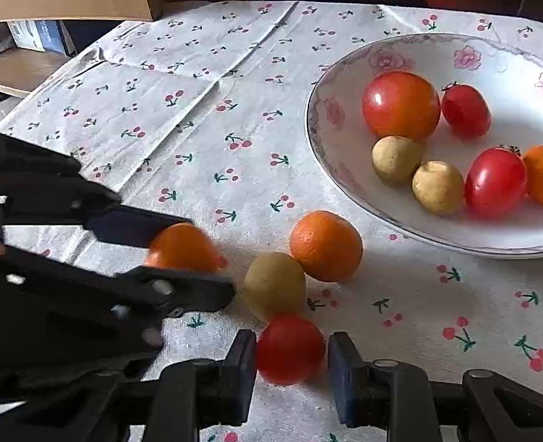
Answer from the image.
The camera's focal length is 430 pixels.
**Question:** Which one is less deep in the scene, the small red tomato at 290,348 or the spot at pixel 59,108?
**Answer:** The small red tomato at 290,348.

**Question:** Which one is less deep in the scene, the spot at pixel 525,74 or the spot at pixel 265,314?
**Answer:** The spot at pixel 265,314.

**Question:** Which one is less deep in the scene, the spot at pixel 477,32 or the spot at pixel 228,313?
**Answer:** The spot at pixel 228,313.

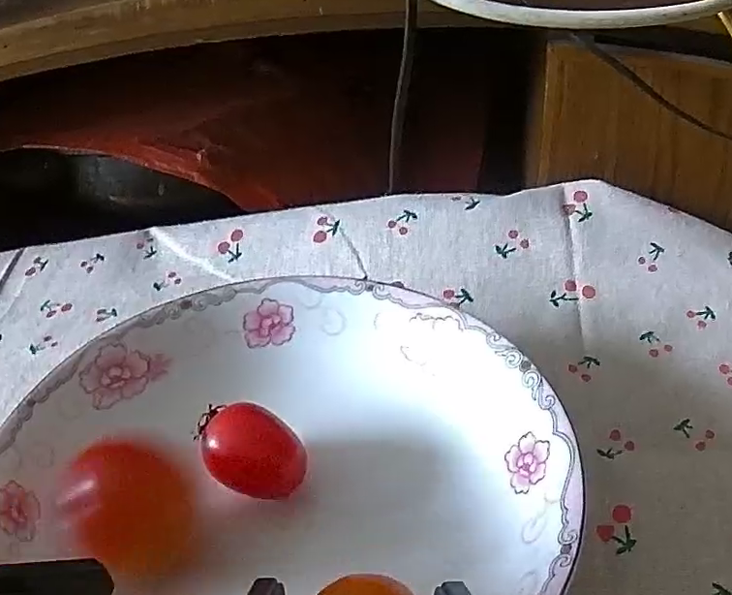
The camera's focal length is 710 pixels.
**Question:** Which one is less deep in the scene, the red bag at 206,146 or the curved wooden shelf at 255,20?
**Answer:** The curved wooden shelf.

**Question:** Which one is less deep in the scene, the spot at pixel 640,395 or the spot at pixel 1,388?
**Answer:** The spot at pixel 640,395.

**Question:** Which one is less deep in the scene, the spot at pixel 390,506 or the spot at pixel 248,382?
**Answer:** The spot at pixel 390,506.

